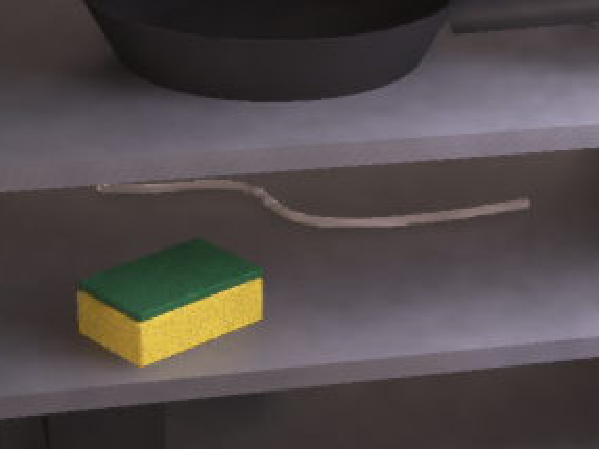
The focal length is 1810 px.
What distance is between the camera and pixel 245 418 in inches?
50.23

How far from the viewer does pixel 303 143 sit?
1.004 metres

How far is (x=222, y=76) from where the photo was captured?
1.049 metres

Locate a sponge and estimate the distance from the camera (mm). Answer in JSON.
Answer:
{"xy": [170, 301], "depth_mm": 1053}

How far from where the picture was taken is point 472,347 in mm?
1081

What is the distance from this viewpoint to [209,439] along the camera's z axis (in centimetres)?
124.9

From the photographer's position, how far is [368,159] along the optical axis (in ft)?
3.324

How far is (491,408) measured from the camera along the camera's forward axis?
129.1 centimetres
